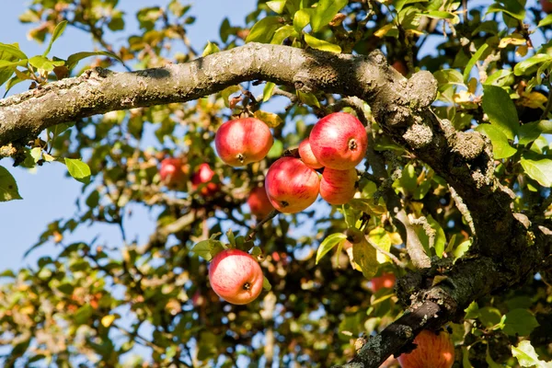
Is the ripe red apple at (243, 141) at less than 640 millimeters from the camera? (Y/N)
N

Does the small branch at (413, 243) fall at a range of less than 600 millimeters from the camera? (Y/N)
N

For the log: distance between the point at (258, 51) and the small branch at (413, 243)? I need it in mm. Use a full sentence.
A straight line from the point at (258, 51) to the small branch at (413, 243) would be 357 millimeters long.

